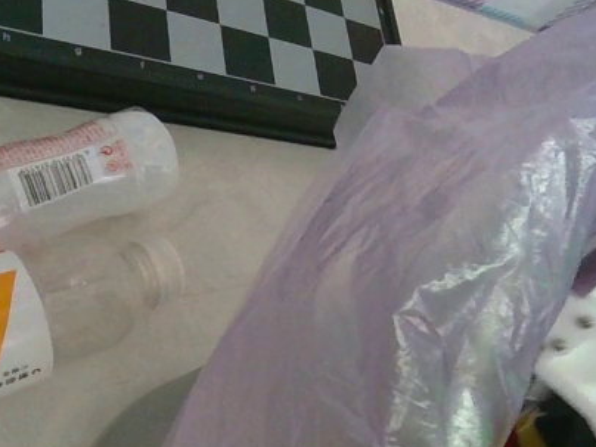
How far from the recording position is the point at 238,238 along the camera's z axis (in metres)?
0.40

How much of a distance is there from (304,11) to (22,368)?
0.34 meters

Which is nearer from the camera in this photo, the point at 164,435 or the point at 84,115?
the point at 164,435

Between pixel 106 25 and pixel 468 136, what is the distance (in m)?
0.32

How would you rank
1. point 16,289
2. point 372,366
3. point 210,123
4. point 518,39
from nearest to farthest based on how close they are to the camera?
point 372,366, point 16,289, point 210,123, point 518,39

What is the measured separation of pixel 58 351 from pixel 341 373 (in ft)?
0.84

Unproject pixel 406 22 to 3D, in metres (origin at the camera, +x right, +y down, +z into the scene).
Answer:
(0.107, -0.201, 0.612)

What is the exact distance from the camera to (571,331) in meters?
0.17

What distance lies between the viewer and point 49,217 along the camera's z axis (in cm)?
28.1

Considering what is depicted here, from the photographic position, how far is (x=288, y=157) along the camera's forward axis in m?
0.46

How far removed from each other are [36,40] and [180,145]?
0.12 metres

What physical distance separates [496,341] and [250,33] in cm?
38.7

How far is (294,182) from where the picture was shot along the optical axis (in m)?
0.45

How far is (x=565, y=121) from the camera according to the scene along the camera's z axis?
8.0 cm

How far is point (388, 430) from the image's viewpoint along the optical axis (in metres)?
0.06

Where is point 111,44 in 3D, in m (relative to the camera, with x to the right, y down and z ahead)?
(-0.113, -0.108, 0.348)

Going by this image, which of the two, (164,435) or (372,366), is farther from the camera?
(164,435)

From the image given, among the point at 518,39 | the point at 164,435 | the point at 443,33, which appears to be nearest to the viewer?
the point at 164,435

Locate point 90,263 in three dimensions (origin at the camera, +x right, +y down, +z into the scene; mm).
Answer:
(-111, 21, 301)

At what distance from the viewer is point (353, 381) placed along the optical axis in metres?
0.07

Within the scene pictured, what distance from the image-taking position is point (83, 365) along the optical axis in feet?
1.01

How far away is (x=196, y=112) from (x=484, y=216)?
34.9 cm

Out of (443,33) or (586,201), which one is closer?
(586,201)
